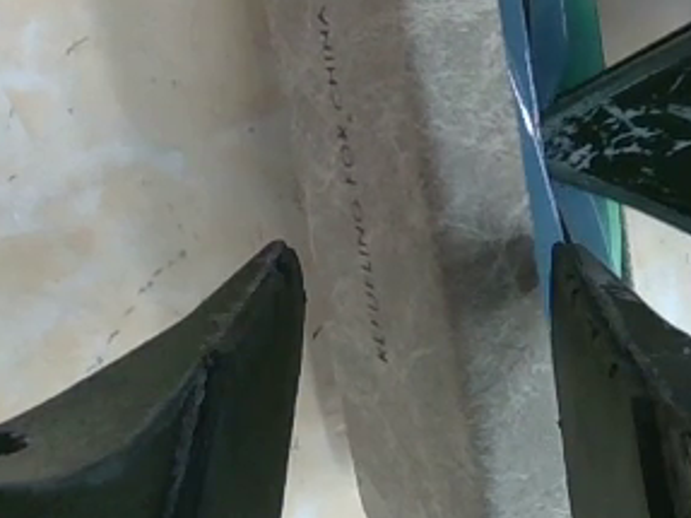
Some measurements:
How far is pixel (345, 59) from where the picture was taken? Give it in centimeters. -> Around 15.8cm.
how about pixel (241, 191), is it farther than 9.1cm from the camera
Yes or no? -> Yes.
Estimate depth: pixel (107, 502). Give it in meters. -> Looks like 0.066m.
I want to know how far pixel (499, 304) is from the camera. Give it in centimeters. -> Depth: 14.7cm.
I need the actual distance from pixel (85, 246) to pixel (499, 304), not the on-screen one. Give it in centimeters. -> Estimated: 10.2cm.
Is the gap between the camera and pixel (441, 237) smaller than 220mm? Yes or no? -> Yes.
